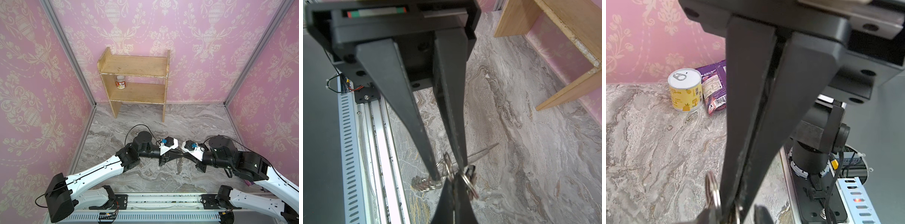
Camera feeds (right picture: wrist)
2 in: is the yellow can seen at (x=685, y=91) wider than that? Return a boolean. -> True
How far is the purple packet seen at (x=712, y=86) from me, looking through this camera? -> Around 23.6 in
